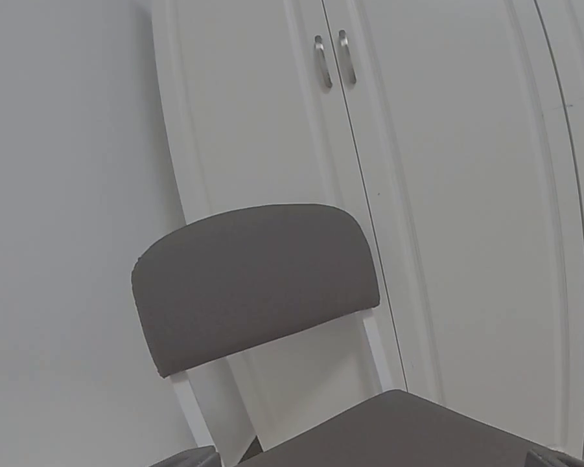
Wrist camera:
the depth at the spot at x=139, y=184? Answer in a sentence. The camera is 95.0cm from the spot at x=139, y=184.
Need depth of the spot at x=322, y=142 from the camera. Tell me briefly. About 63.4cm from the camera.
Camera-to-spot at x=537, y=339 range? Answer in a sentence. The camera is 51.7cm from the spot at x=537, y=339.
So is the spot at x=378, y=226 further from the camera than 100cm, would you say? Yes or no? no
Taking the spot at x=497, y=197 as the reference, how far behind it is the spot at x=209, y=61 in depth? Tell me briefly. Something like 17.3cm.
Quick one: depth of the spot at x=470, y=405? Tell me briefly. 57.3cm.
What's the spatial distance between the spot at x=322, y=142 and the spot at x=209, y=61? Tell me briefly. Estimated: 31.5cm.
